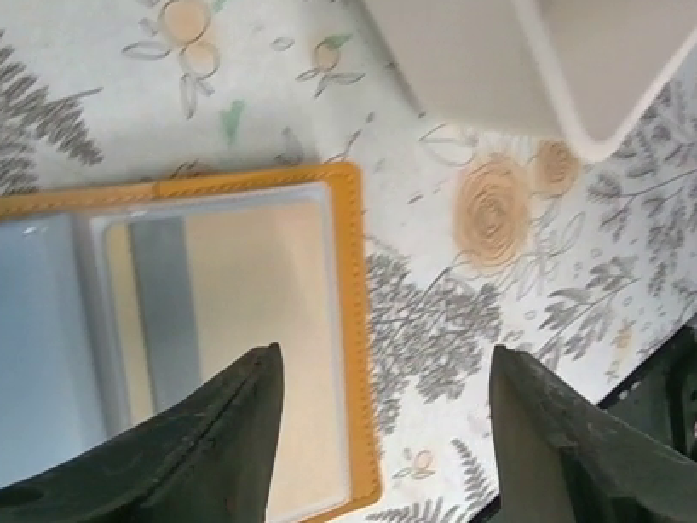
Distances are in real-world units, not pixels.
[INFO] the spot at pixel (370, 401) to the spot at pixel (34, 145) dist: 11.3cm
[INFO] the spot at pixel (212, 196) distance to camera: 18.1cm
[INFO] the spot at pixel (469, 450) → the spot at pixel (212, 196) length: 14.7cm
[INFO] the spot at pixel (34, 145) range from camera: 16.7cm
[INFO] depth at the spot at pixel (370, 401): 21.7cm
